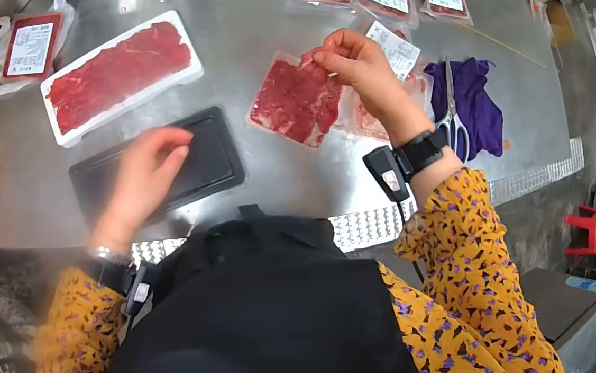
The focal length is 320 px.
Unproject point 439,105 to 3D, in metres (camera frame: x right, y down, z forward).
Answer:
(0.283, -0.153, 0.584)

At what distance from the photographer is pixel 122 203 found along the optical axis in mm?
317

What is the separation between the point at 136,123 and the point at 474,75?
2.247 ft

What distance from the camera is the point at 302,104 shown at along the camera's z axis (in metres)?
0.524

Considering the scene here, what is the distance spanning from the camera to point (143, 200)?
32.6 centimetres

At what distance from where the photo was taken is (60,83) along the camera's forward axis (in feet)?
1.399

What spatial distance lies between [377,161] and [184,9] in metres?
0.424

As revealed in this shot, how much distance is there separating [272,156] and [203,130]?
119 mm

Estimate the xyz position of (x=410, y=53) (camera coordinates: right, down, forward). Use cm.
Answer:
(21.1, -23.4, 52.9)

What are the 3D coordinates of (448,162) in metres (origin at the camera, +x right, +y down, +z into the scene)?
(0.175, -0.025, 0.345)

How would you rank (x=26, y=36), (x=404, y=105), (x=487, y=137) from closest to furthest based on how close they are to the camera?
(x=404, y=105), (x=26, y=36), (x=487, y=137)

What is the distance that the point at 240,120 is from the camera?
51.6 cm

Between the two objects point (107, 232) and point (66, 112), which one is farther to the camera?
point (66, 112)

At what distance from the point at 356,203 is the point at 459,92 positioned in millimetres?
890

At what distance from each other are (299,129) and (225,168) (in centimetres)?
13.8

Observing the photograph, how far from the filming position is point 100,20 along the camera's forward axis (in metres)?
0.462

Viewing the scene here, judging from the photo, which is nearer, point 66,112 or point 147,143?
point 147,143

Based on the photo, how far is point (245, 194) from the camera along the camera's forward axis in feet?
1.721

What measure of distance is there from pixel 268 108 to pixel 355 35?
0.205 metres

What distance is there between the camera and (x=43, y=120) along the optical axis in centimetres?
43.5

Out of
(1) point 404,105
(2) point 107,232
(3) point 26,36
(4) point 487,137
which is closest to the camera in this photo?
(2) point 107,232

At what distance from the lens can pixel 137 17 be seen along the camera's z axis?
18.60 inches
